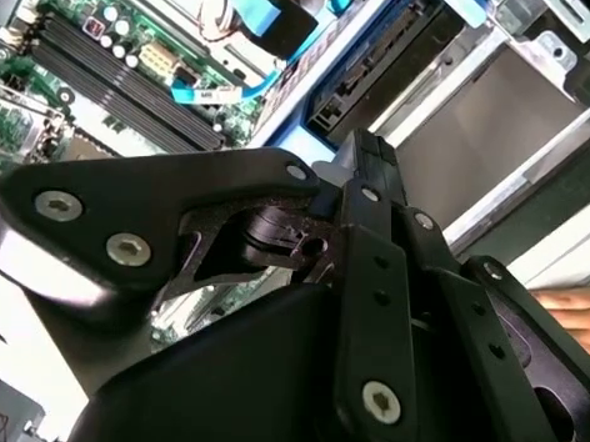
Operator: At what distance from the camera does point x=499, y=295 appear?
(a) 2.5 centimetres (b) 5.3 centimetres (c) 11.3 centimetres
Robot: (c) 11.3 centimetres
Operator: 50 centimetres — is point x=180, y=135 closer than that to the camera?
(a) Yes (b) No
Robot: (a) Yes
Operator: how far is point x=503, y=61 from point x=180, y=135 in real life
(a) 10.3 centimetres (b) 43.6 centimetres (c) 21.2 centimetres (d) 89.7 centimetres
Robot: (c) 21.2 centimetres
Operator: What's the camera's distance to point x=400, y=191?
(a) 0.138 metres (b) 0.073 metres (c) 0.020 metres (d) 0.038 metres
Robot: (a) 0.138 metres
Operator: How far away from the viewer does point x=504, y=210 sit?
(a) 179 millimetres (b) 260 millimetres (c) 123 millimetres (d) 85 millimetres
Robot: (a) 179 millimetres
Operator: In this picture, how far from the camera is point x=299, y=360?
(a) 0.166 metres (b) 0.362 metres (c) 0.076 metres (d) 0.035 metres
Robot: (c) 0.076 metres
